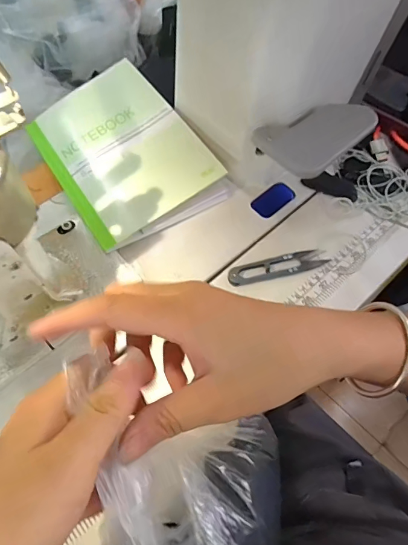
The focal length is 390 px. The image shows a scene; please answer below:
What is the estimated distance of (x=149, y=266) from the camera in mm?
384

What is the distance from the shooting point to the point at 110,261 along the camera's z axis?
37.4 centimetres

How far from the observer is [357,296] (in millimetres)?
363

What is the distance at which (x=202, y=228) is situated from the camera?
0.410 meters

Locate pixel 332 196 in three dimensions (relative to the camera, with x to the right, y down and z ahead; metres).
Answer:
(0.145, -0.085, 0.437)

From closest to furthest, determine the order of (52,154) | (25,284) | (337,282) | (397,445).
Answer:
(25,284) < (337,282) < (52,154) < (397,445)

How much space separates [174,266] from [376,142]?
287mm

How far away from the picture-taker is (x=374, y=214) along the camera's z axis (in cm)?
42.2

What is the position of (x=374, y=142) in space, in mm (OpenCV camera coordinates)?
(203, -155, 464)

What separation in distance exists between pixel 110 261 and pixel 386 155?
0.338 m

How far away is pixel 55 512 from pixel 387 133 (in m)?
0.504

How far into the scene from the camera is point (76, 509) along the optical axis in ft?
0.485

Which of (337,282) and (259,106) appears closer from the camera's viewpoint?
(259,106)

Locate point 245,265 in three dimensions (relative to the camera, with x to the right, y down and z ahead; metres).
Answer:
(0.041, -0.007, 0.387)

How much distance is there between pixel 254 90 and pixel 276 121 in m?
0.034

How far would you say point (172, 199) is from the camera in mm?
385

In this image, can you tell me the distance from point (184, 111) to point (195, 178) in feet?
0.268

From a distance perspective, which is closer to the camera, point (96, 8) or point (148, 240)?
point (148, 240)

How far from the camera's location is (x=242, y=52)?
319mm

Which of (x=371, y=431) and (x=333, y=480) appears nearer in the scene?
(x=333, y=480)

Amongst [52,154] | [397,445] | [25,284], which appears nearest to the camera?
[25,284]

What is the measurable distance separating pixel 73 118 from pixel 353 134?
30.1 centimetres

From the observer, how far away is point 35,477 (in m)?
0.141
